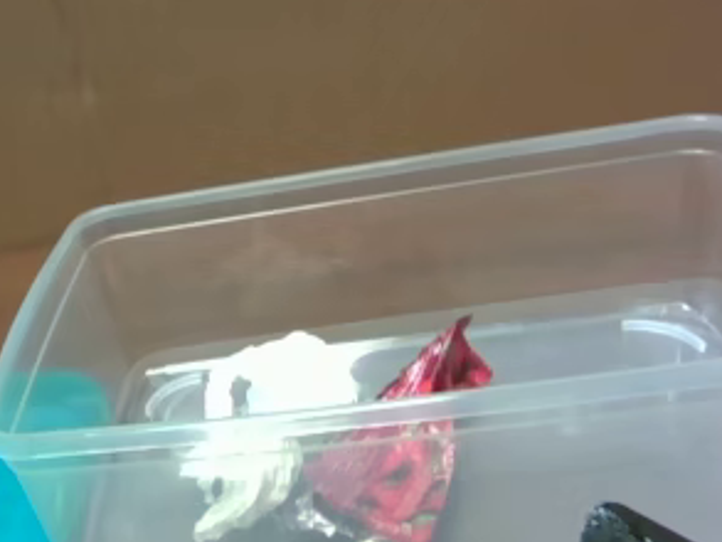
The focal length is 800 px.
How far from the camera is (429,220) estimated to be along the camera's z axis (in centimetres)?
41.3

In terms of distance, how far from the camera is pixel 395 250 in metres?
0.42

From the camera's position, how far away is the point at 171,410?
0.40m

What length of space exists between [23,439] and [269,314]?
0.671 ft

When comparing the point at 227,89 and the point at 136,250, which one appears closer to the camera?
the point at 136,250

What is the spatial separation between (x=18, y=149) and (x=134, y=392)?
27.0 centimetres

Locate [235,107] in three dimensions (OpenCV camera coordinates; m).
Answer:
(-0.093, -0.120, 0.580)

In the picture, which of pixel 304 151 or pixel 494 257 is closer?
pixel 494 257

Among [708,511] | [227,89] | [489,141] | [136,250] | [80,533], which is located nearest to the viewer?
[80,533]

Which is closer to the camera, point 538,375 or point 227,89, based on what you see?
point 538,375

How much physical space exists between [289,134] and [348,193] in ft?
0.69

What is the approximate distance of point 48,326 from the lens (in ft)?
1.04

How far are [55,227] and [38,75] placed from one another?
0.417 feet

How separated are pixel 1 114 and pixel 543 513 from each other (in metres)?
0.48

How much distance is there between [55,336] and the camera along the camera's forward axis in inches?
12.61

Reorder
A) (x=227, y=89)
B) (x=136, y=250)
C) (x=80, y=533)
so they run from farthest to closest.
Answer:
1. (x=227, y=89)
2. (x=136, y=250)
3. (x=80, y=533)

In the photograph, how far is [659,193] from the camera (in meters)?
0.42

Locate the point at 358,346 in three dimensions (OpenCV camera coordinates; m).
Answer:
(-0.003, 0.040, 0.441)

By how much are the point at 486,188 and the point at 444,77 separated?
204 mm

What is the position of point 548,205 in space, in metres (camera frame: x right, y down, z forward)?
(0.088, -0.032, 0.416)

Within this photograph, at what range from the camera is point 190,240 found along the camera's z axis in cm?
39.7

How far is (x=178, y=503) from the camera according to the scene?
25.4cm

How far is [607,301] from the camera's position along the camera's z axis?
1.474 ft
